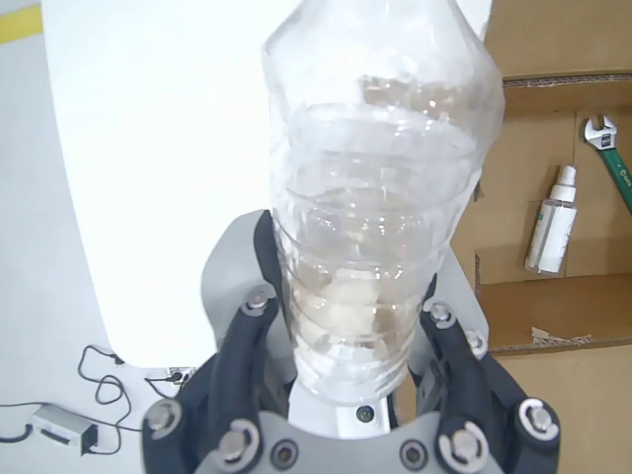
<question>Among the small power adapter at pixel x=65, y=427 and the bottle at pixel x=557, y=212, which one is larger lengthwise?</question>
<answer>the small power adapter</answer>
